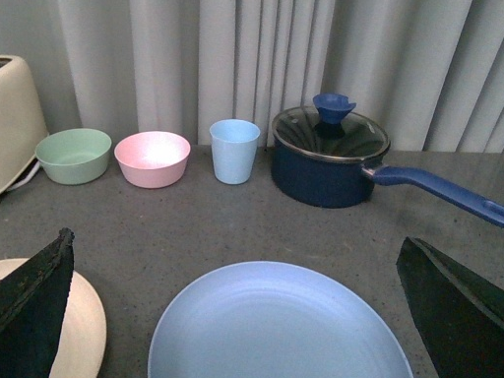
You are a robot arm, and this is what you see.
Input: Alignment to the light blue plate @ x=254, y=327, two components please: lateral and vertical. In inches, please. No need to be exact. Number only. Count right and up as positive.
Output: [2, -10]
Input: How far must the jaws travel forward to reach the level of the light blue plate @ x=254, y=327 in inches? No need to be exact. Number only.
Output: 7
